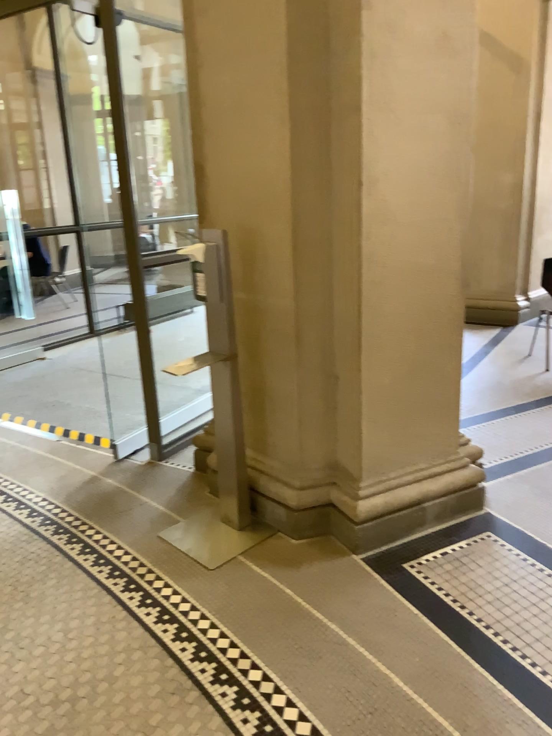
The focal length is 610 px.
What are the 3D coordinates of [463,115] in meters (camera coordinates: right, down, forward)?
(0.72, -0.98, 2.38)

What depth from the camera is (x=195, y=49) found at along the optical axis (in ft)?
8.50

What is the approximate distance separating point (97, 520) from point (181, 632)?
0.94m

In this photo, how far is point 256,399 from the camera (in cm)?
283

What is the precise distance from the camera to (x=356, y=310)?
2.40 m

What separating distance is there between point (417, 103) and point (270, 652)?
79.9 inches

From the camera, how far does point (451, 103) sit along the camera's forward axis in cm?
234

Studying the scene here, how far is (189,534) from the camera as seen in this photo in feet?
9.04

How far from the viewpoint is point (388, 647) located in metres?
2.05

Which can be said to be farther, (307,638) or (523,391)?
(523,391)

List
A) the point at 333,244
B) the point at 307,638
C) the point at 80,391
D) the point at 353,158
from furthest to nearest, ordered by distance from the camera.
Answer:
the point at 80,391 > the point at 333,244 > the point at 353,158 > the point at 307,638

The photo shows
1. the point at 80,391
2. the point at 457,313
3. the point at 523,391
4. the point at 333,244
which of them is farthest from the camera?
the point at 80,391

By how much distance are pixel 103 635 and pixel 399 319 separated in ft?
5.35

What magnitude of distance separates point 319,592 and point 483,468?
4.47 ft

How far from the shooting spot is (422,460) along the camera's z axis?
8.99 ft

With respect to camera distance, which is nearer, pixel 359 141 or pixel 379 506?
pixel 359 141

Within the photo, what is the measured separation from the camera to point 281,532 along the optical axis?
8.92ft

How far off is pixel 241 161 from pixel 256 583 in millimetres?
1710

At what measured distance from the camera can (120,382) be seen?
4828 mm

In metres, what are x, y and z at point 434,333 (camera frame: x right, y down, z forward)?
(0.67, -0.14, 2.59)

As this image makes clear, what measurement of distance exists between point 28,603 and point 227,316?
1373 millimetres

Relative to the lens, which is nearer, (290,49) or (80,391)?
(290,49)

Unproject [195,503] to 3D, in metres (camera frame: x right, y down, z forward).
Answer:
(-0.41, 0.68, 3.04)
